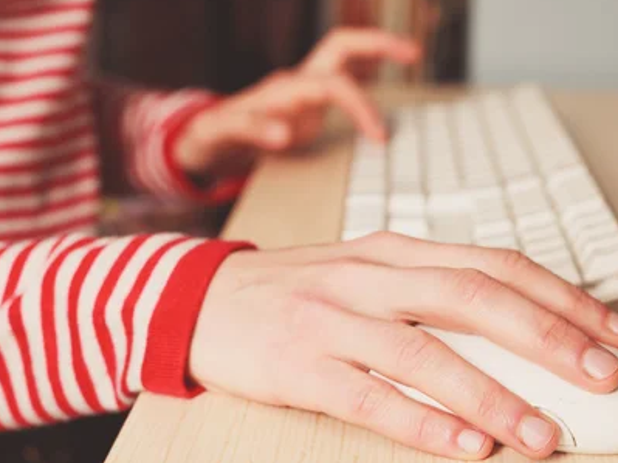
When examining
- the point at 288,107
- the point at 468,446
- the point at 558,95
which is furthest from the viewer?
the point at 558,95

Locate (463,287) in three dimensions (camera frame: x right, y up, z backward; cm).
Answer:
(7, -2, -42)

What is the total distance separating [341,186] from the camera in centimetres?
74

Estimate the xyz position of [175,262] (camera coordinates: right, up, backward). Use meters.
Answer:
(-0.07, -0.02, -0.47)

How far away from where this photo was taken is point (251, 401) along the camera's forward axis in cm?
45

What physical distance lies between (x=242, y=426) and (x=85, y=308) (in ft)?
0.33

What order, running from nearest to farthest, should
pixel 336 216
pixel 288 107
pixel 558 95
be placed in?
1. pixel 336 216
2. pixel 288 107
3. pixel 558 95

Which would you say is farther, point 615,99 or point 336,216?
point 615,99

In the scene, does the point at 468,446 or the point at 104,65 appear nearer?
the point at 468,446

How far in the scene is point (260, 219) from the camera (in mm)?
676

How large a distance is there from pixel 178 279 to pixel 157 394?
0.19ft

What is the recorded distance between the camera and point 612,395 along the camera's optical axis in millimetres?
397

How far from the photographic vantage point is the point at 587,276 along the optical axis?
0.49 metres

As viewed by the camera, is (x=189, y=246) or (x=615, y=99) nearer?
(x=189, y=246)

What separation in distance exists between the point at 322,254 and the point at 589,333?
5.3 inches

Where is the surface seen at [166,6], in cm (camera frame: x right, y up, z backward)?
(-27, 42, -177)

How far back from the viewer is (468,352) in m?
0.42

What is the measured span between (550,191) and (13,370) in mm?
350

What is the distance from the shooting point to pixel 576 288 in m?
0.43

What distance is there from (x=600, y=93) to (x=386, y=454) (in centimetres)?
66

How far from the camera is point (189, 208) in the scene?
1584mm

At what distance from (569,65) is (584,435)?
0.70 m

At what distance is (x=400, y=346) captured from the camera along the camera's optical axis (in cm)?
42
